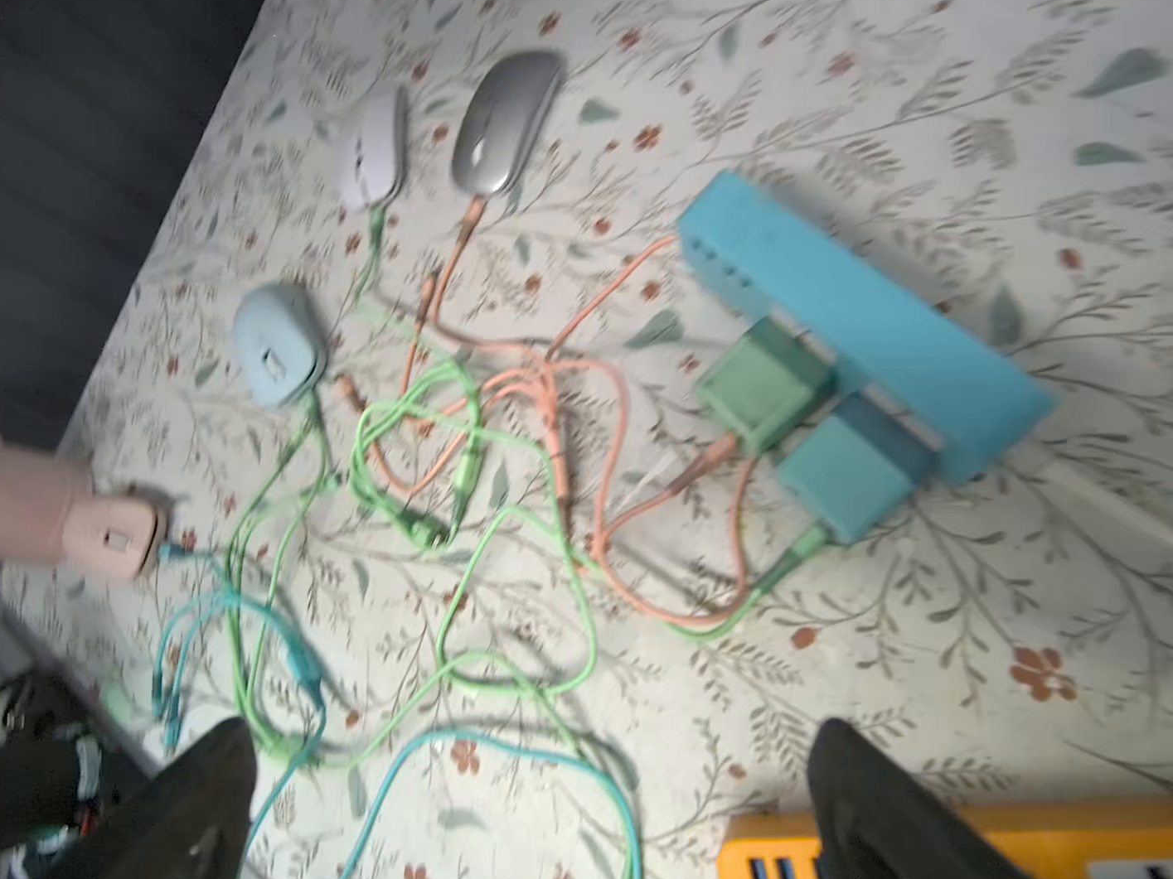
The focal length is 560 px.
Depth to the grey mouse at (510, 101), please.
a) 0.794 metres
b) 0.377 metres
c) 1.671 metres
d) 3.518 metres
b
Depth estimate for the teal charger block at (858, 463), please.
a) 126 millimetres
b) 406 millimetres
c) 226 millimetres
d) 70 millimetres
c
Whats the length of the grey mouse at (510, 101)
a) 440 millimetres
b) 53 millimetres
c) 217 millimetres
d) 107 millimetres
d
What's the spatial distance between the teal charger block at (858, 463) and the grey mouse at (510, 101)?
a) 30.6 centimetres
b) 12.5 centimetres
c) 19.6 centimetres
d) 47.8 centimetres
a
